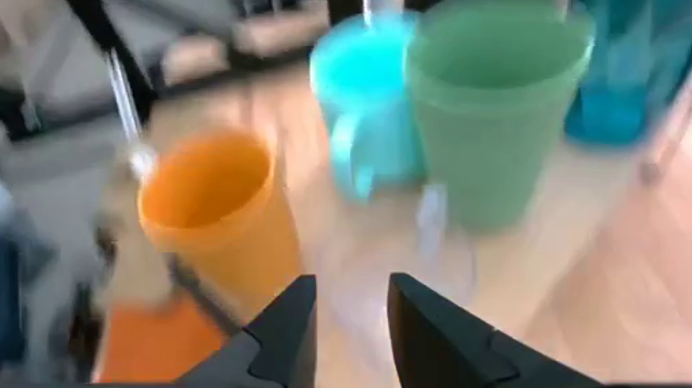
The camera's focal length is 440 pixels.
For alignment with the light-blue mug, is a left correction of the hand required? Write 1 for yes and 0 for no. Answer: 0
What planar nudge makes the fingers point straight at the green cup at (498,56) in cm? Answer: In the plane perpendicular to the gripper's axis, the tool must move to align with the green cup at (498,56) by 9.8 cm right and 5.4 cm up.
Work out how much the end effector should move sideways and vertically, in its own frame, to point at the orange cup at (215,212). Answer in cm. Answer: To center the orange cup at (215,212) on the tool axis, the gripper moves 7.0 cm left and 4.1 cm down.
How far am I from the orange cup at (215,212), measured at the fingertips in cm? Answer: The straight-line distance between the gripper tips and the orange cup at (215,212) is 18.7 cm.
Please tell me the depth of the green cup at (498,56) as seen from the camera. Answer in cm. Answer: The green cup at (498,56) lies at roughly 25.0 cm from the camera.
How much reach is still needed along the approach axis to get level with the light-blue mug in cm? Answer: Along the tool axis, the light-blue mug sits beyond the tool tip by 25.2 cm.
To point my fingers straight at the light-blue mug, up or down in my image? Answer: Aiming the end effector at the light-blue mug requires, in the camera image, a move up.
